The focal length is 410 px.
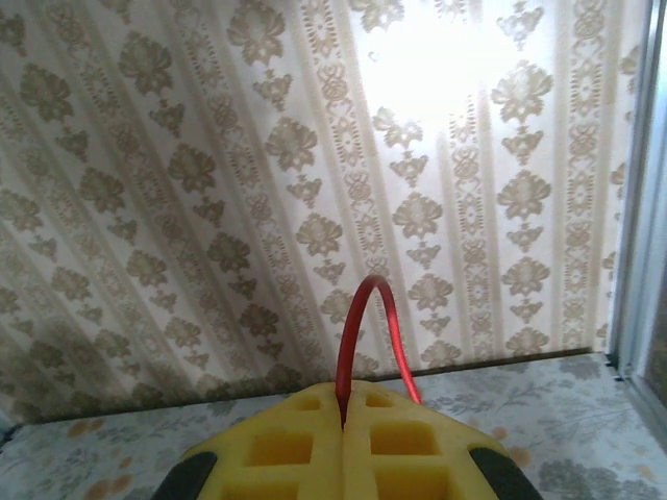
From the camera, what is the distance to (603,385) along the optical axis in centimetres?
59.5

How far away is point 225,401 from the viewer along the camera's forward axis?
0.754 metres

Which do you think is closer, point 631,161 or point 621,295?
point 631,161

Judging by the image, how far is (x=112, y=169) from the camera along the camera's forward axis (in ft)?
1.807

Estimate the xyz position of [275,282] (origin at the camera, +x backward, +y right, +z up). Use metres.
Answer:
(-0.633, -0.095, -0.051)

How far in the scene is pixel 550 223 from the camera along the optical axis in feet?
1.822

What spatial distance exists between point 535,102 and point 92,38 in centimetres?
52.3

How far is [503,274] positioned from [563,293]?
0.101 m

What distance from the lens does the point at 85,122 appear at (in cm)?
51.9

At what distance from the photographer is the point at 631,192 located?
0.515 meters

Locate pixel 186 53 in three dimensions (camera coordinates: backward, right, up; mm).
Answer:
(-470, -176, 229)

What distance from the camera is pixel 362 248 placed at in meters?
0.592

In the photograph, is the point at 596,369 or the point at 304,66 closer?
the point at 304,66

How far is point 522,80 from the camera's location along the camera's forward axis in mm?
464

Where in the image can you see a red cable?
(371, 279)

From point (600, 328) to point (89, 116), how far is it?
2.644 feet

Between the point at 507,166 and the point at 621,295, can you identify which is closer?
the point at 507,166

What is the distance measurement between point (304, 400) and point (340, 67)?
1.499 ft
